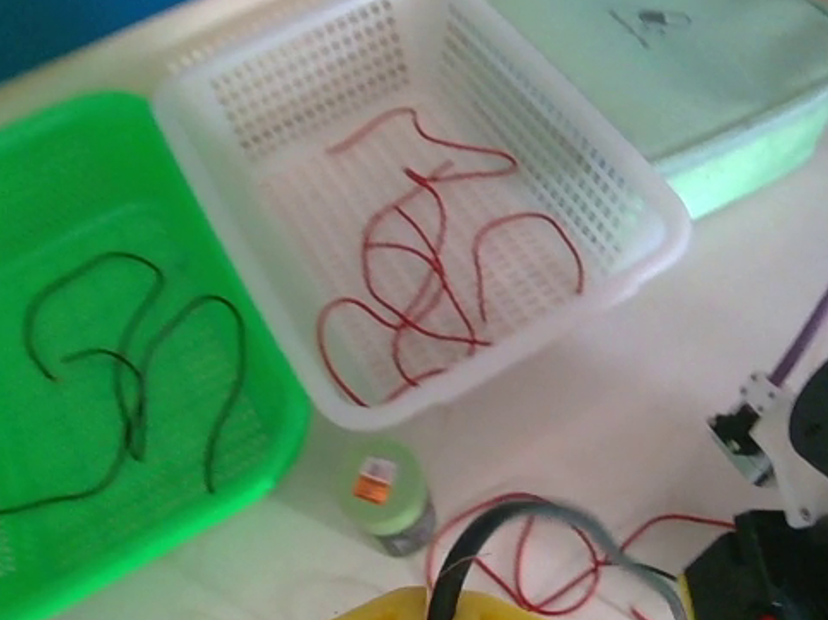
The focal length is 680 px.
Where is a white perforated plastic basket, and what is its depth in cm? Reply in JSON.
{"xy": [252, 117], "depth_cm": 56.6}
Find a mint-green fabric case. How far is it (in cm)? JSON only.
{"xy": [722, 71], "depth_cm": 49.0}
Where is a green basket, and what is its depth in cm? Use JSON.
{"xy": [78, 185], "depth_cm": 56.4}
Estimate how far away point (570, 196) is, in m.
0.506
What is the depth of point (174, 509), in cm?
47.6
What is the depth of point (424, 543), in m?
0.438
